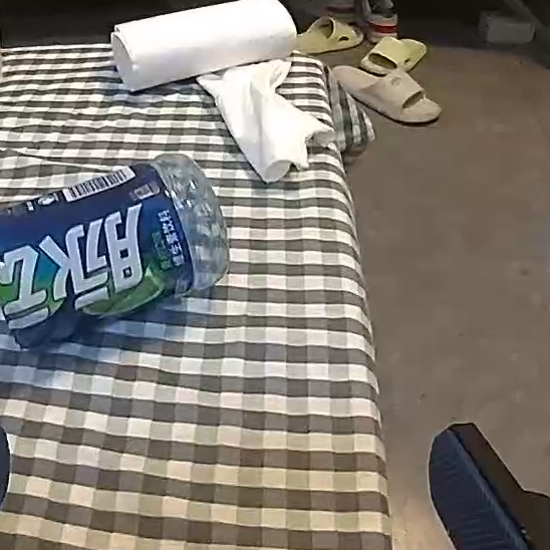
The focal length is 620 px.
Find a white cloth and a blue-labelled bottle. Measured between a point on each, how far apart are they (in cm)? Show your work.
White cloth: at (274, 133), depth ≈ 38.7 cm
Blue-labelled bottle: at (90, 251), depth ≈ 27.0 cm
Offset in the image plane ≈ 11.8 cm
Depth offset = 38.7 - 27.0 = 11.7 cm
Total distance = √(offset in the image plane² + depth offset²) = √(11.8² + 11.7²) = 16.6 cm
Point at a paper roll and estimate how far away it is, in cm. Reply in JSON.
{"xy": [169, 47], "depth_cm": 45.6}
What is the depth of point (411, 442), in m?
0.81
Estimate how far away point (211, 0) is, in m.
1.79
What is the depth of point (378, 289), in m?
1.01
